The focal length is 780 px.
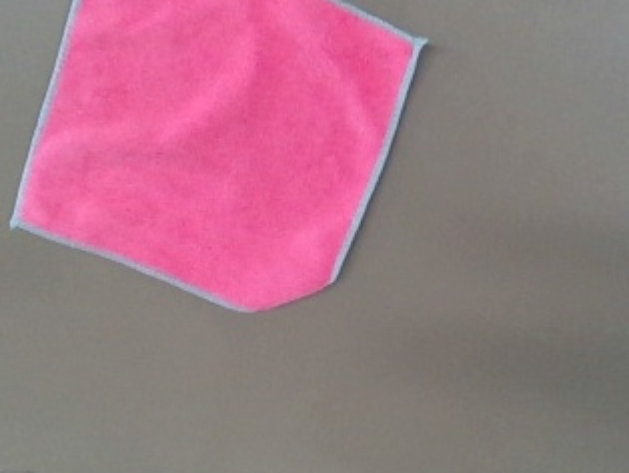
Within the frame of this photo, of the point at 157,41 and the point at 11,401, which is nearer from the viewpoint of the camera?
the point at 157,41

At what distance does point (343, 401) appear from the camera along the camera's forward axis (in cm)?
60.6

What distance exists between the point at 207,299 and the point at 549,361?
265 millimetres

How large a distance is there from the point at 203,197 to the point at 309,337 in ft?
0.437

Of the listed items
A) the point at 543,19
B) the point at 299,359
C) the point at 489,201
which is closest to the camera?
the point at 543,19

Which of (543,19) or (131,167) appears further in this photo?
(131,167)

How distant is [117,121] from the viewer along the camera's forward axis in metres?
0.550

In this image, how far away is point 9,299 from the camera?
1.936 ft

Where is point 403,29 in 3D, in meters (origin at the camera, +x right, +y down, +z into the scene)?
(0.061, -0.142, 0.527)

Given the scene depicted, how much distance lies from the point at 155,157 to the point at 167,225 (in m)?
0.051

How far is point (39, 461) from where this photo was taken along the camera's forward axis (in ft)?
2.062

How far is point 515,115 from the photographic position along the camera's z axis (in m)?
0.541

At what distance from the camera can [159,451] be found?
0.623 meters

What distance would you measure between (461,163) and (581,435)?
0.240m

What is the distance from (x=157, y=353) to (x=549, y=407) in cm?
30.6

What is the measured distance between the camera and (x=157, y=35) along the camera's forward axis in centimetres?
53.2

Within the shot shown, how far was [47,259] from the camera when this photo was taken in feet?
1.903

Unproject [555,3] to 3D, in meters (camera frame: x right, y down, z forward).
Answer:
(0.164, -0.159, 0.520)

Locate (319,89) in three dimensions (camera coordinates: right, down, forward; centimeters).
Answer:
(0.4, -10.3, 53.9)

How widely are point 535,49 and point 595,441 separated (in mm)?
310

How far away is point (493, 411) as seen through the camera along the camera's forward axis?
60.5 cm

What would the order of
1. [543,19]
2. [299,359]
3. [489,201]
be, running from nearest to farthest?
[543,19]
[489,201]
[299,359]

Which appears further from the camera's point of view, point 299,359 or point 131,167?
point 299,359
